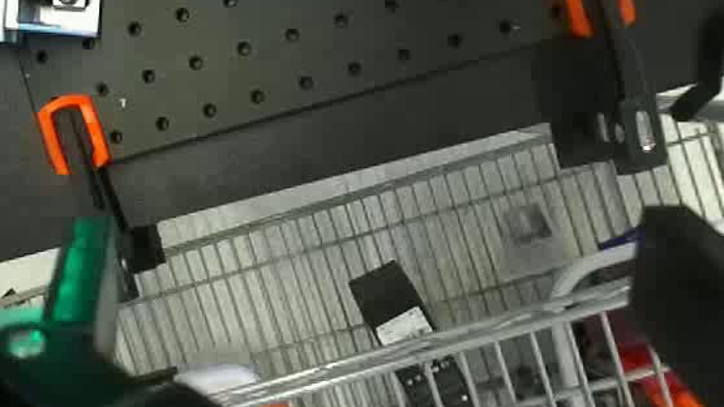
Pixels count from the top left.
**Question:** i need the depth for point (x=608, y=257)
(Unit: inches)
**Answer:** 40.3 inches

**Question:** Which object, point (x=527, y=162) or point (x=33, y=163), has more distance to the camera?
**Answer:** point (x=527, y=162)

**Question:** please estimate depth for point (x=37, y=258)
(Unit: inches)
**Answer:** 47.6 inches

